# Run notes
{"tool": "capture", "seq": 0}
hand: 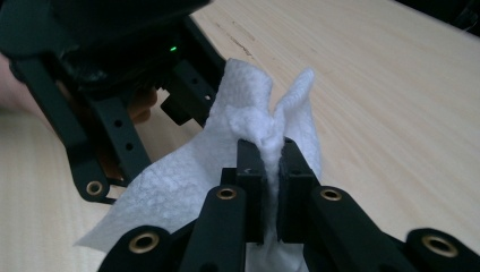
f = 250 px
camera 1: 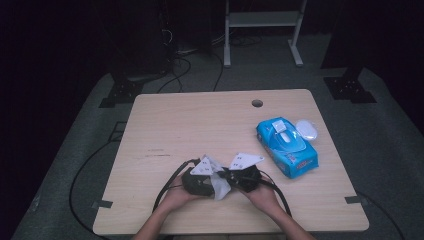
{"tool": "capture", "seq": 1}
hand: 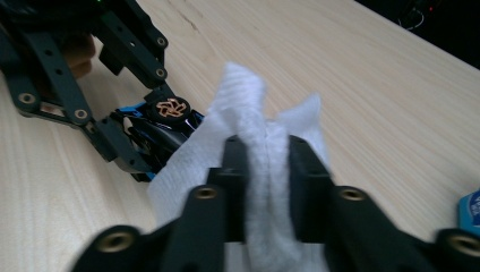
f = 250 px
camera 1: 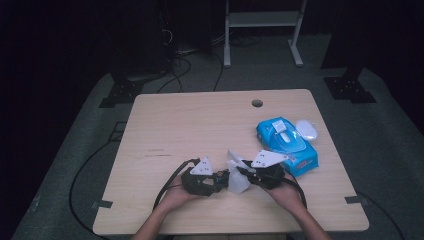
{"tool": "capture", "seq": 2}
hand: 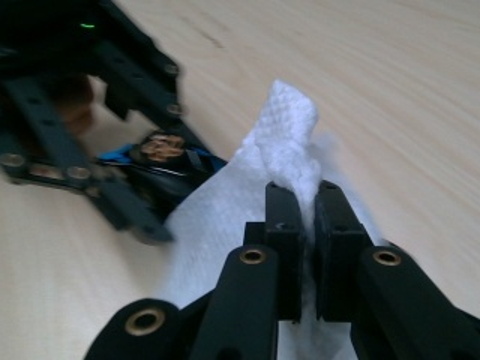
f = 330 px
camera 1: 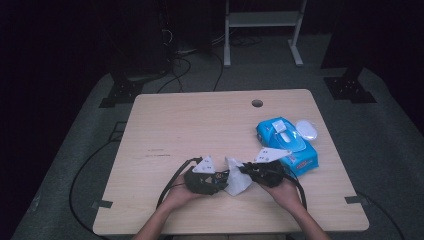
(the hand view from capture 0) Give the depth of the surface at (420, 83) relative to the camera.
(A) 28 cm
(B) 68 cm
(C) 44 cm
(A) 28 cm
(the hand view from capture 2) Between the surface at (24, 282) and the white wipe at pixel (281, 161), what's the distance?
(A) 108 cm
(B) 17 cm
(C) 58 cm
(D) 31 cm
(B) 17 cm
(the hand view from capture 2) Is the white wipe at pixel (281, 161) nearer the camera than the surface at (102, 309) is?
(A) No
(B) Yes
(B) Yes
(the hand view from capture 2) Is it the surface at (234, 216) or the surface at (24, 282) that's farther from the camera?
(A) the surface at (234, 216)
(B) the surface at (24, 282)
(B) the surface at (24, 282)
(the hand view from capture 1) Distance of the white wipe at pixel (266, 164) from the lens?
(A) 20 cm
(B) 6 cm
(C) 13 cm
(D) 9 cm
(D) 9 cm
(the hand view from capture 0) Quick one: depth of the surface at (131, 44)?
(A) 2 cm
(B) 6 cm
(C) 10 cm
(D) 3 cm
(C) 10 cm
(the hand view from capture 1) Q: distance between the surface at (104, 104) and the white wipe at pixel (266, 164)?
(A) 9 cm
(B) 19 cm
(B) 19 cm
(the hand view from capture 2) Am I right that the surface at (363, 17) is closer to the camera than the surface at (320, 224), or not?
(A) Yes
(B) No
(B) No
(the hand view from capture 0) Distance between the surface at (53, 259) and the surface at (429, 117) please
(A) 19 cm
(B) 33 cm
(B) 33 cm
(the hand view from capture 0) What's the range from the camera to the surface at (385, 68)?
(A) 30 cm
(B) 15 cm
(A) 30 cm
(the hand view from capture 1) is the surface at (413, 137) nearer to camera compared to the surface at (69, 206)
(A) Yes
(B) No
(B) No
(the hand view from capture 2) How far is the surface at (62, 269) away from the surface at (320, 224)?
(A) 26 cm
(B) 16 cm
(B) 16 cm
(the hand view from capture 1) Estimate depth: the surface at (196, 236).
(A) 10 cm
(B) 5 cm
(B) 5 cm
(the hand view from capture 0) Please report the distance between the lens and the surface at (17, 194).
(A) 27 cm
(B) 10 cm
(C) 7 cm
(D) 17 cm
(D) 17 cm
